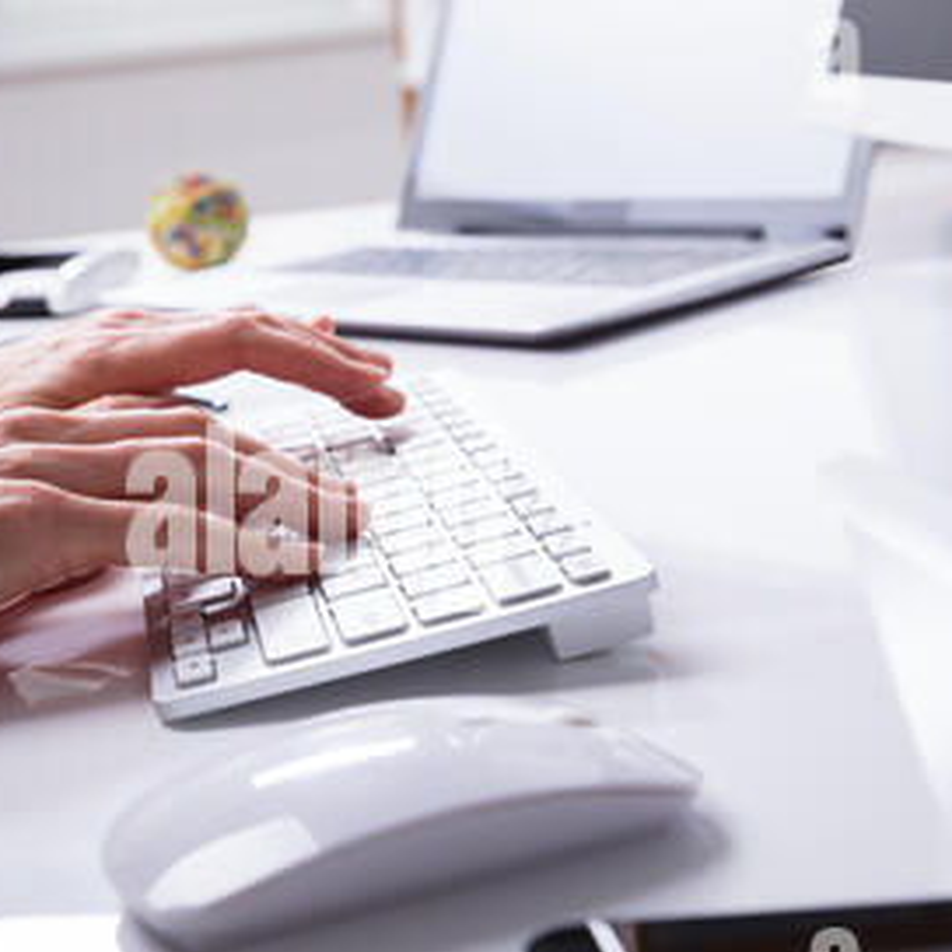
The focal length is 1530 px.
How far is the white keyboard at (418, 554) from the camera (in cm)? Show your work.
Edges: (149, 656), (656, 573)
Real span ≈ 17.2 cm
Apparent span = √((656 − 149)² + (656 − 573)²) = 514 px
Depth = focal length × real span / apparent span = 1530 × 17.2 / 514 = 51.2 cm
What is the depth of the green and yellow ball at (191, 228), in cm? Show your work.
Edges: (145, 221), (248, 221)
Real span ≈ 8.3 cm
Apparent span = 248 − 145 = 103 px
Depth = focal length × real span / apparent span = 1530 × 8.3 / 103 = 123.3 cm
